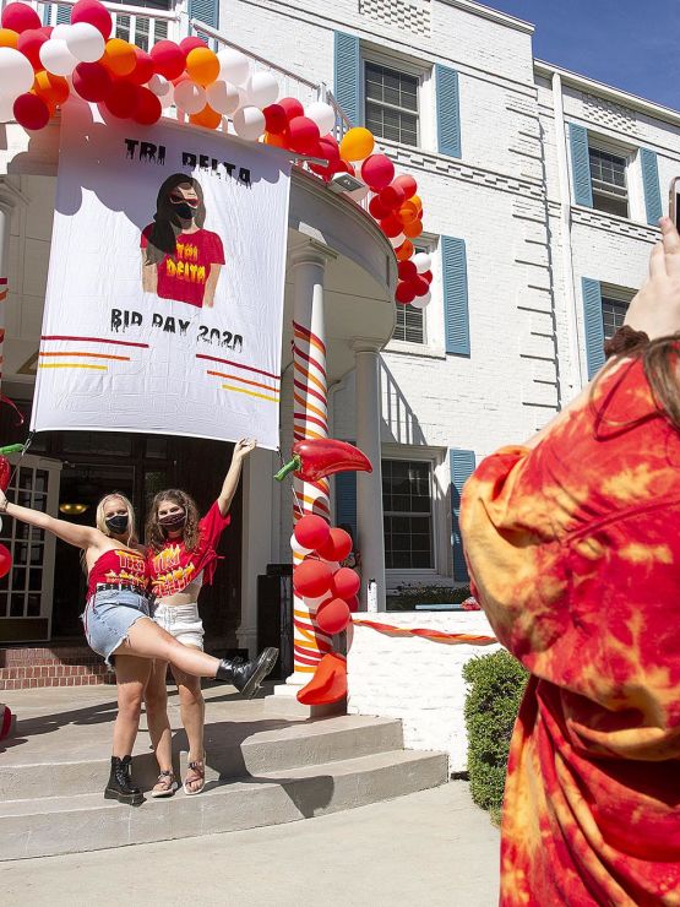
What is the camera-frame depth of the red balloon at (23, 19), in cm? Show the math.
Edges: (0, 19), (40, 19)
Actual size parallel to the image plane ≈ 30.2 cm
Size in the image = 40 - 0 = 40 px
Focal length ≈ 800 px
Depth = focal length * actual size / size in the image = 800 * 30.2 / 40 = 604.0 cm
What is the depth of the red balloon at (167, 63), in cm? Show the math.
Edges: (169, 40), (169, 80)
Actual size parallel to the image plane ≈ 31.2 cm
Size in the image = 80 - 40 = 40 px
Depth = focal length * actual size / size in the image = 800 * 31.2 / 40 = 624.0 cm
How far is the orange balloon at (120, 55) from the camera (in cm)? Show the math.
Edges: (126, 41), (112, 75)
Actual size parallel to the image plane ≈ 26.7 cm
Size in the image = sqrt((126 - 112)^2 + (75 - 41)^2) = 37 px
Depth = focal length * actual size / size in the image = 800 * 26.7 / 37 = 577.3 cm
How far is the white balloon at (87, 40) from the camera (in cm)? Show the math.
Edges: (65, 42), (106, 42)
Actual size parallel to the image plane ≈ 28.4 cm
Size in the image = 106 - 65 = 41 px
Depth = focal length * actual size / size in the image = 800 * 28.4 / 41 = 554.1 cm
